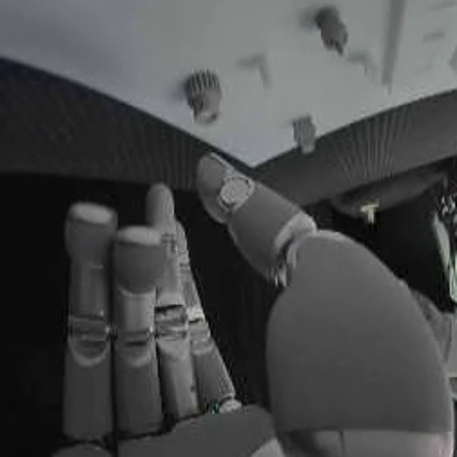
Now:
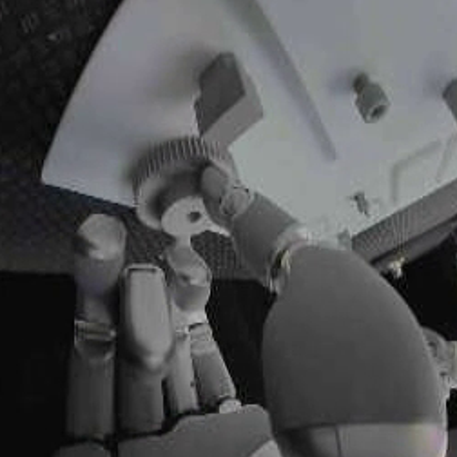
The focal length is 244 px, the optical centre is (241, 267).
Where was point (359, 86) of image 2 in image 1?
moved
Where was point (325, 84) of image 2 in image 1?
moved
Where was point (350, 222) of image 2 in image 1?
[314, 97]
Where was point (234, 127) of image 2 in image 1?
moved
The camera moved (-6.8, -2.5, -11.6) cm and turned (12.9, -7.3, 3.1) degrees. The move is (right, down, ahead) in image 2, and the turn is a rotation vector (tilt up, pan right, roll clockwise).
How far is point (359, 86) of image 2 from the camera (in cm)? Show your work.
Same point in image 1: it moved, so can't triangulate
Depth ≈ 8.7 cm
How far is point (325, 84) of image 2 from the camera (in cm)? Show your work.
Same point in image 1: it moved, so can't triangulate
Depth ≈ 8.6 cm
